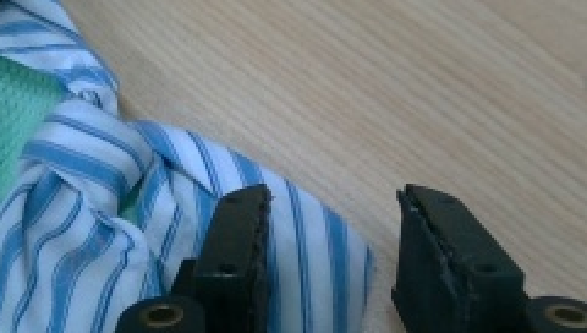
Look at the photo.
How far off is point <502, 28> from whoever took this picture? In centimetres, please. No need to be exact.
14 cm

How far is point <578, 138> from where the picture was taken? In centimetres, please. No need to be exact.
13 cm

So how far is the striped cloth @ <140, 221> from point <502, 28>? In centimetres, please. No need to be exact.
11 cm

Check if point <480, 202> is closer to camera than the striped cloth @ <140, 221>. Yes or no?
no

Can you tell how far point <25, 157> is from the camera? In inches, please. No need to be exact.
4 in

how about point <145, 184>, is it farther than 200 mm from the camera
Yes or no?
no

